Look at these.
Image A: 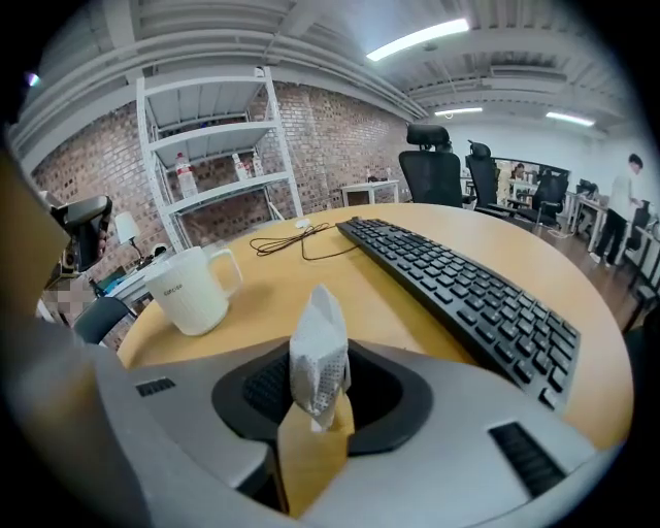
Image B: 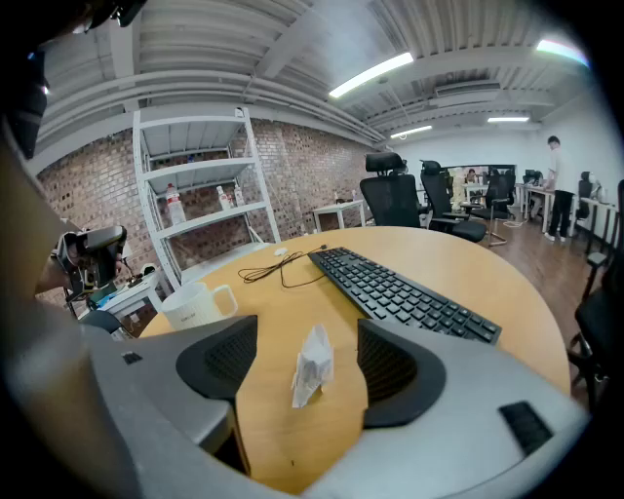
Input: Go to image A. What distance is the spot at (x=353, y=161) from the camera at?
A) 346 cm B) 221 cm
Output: B
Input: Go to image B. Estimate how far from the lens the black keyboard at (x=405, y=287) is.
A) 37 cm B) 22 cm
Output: B
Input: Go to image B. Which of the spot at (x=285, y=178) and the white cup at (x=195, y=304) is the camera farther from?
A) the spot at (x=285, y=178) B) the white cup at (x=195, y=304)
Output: A
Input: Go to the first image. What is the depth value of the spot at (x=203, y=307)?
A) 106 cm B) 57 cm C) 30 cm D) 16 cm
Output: D
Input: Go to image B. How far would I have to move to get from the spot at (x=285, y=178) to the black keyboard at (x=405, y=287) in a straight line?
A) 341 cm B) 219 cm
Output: B
